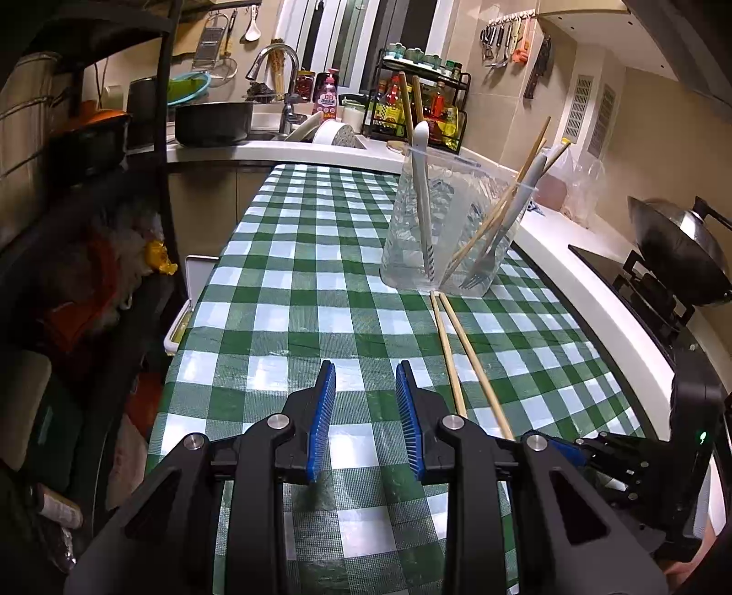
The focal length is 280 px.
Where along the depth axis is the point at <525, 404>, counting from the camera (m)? 0.214 m
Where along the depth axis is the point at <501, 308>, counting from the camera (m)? 0.323 m
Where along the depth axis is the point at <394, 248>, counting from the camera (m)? 0.290 m
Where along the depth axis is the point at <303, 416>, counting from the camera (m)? 0.084 m
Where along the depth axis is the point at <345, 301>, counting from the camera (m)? 0.278 m
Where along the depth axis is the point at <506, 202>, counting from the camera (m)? 0.256 m
